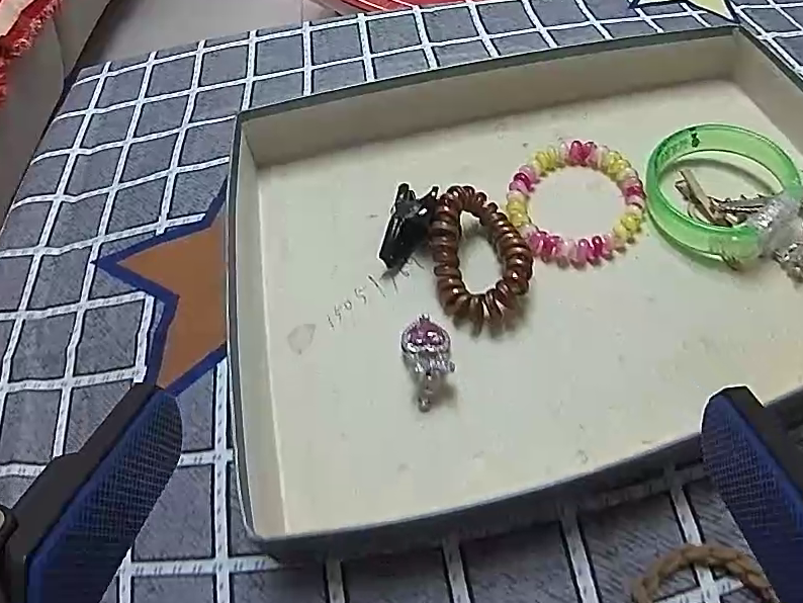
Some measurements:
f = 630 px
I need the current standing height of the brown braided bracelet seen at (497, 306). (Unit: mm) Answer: 27 millimeters.
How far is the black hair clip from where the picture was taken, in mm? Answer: 259 millimeters.
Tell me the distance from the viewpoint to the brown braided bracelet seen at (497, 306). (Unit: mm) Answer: 235 millimeters.
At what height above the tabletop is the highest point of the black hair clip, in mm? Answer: 24 millimeters.
